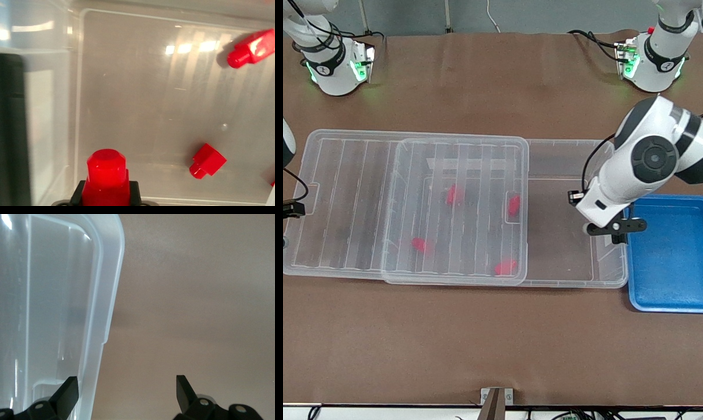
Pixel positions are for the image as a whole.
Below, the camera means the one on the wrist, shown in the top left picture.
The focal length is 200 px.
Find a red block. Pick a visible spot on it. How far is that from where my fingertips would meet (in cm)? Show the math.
Where the fingertips would meet: pixel (108, 200), depth ≈ 16.4 cm
Red block: pixel (106, 192), depth ≈ 12.7 cm
Ahead = object depth − fingertip depth = 12.7 − 16.4 = -3.7 cm
Right of the fingertips ≈ 0.1 cm
Down from the fingertips ≈ -1.9 cm
Total distance = √(ahead² + right² + down²) = √((-3.7)² + 0.1² + (-1.9)²) = 4.2 cm
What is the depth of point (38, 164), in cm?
23.7
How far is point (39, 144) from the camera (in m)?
0.24
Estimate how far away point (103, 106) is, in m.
0.31
